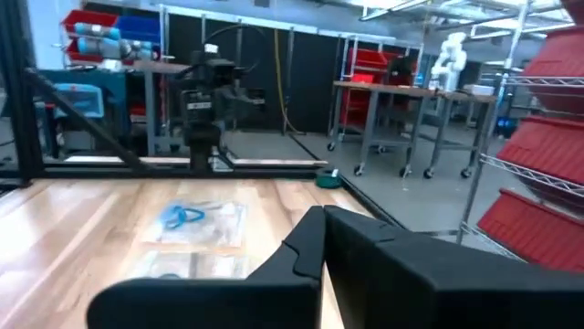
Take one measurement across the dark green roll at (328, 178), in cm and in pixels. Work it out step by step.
True size: about 6.3 cm
Edge pixels: (316, 178), (340, 178)
Apparent size = 340 - 316 = 24 px
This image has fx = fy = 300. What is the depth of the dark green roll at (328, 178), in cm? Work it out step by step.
Distance = focal length * true size / apparent size = 300 * 6.3 / 24 = 78.8 cm
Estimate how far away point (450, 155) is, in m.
3.842
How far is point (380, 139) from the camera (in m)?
3.402
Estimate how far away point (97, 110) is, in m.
2.301
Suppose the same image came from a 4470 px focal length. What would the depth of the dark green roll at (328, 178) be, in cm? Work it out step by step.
Distance = focal length * true size / apparent size = 4470 * 6.3 / 24 = 1173.4 cm
